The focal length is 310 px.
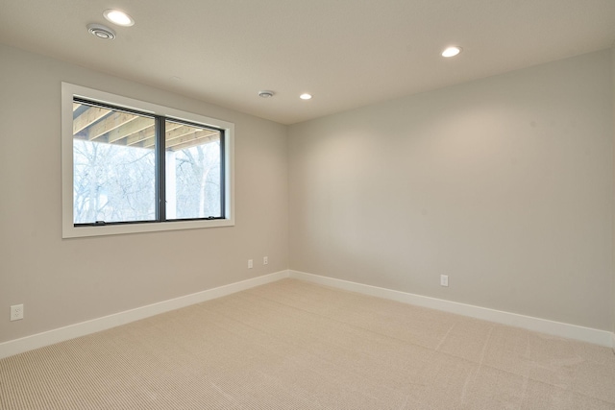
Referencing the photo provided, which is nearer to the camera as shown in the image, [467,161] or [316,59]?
[316,59]

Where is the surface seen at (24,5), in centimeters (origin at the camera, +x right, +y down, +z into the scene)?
(-180, -127, 194)

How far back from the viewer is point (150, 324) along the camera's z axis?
309cm

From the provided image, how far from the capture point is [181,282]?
3605mm

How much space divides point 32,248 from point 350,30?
312 cm

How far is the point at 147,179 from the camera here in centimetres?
341

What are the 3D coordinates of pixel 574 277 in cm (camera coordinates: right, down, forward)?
(237, 65, 272)

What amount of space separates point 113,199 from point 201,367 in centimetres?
194

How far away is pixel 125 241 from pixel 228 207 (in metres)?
1.32

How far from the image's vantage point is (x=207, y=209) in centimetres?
401

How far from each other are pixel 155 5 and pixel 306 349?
2.73 m

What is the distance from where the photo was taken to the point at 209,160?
4.06 m

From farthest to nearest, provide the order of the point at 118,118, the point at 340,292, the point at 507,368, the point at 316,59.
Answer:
the point at 340,292
the point at 118,118
the point at 316,59
the point at 507,368

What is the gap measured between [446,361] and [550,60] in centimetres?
278

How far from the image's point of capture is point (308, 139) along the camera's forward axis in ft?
15.5

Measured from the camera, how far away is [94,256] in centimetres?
293

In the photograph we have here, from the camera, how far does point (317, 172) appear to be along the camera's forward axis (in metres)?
4.62

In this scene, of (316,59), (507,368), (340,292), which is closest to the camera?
(507,368)

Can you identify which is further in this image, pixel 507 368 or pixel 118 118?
pixel 118 118

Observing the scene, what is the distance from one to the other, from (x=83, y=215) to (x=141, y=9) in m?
1.96

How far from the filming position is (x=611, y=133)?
8.30 ft

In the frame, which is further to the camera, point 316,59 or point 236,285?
point 236,285

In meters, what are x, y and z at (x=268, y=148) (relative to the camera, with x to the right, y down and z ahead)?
(-0.60, -0.87, 4.69)
